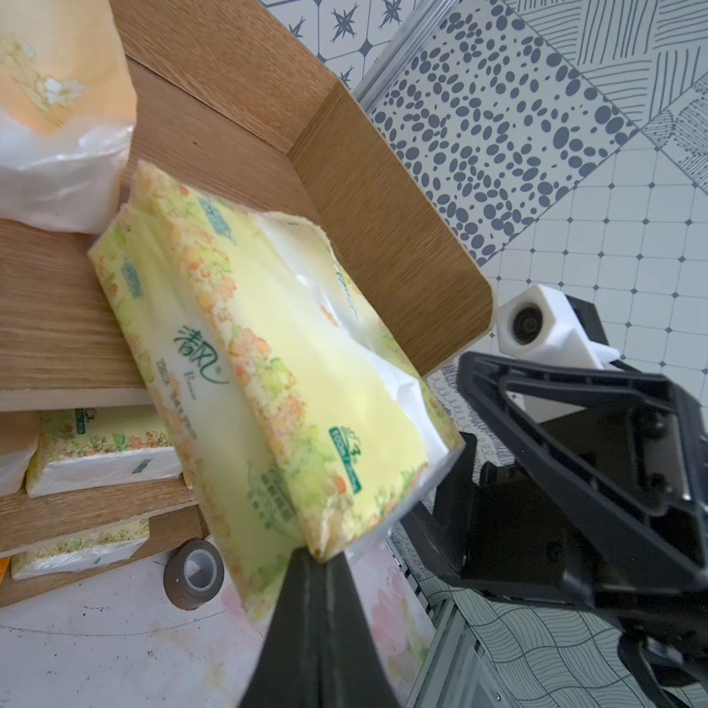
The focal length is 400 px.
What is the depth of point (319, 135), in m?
0.363
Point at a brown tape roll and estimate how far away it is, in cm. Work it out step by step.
Pixel: (195, 566)
Edge pixels: (173, 555), (215, 596)
Size in pixels = √((215 − 173)² + (596 − 555)²) = 59 px
Real size ≈ 5.8 cm
Distance from the camera = focal length × real size ÷ size in pixels = 400 × 5.8 ÷ 59 = 39.3 cm
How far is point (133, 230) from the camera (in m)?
0.125
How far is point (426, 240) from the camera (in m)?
0.291
